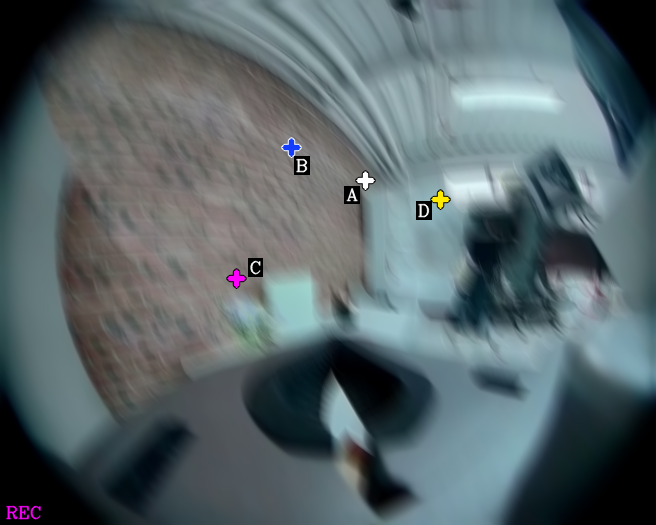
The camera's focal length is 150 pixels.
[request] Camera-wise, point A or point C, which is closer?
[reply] point C
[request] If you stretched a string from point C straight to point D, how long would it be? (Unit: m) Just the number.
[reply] 3.32
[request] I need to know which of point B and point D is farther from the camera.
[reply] point D
